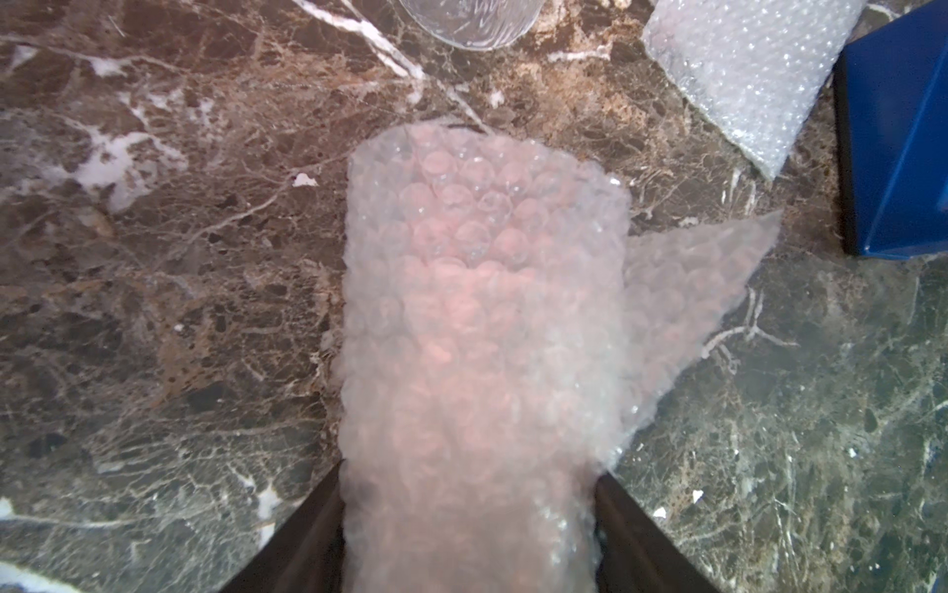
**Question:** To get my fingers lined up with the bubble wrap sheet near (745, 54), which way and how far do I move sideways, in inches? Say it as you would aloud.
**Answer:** Seven inches right.

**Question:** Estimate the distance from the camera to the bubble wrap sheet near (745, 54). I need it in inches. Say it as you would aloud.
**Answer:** Eight inches.

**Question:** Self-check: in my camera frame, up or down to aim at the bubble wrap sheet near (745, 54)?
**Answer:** Up.

